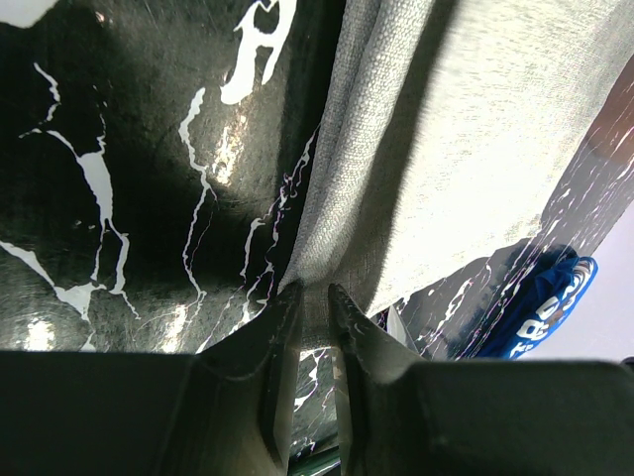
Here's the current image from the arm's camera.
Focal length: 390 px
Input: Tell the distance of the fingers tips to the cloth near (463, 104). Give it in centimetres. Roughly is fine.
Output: 9 cm
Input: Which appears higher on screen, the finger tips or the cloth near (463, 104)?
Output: the cloth near (463, 104)
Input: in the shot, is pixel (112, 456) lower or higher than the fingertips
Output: lower
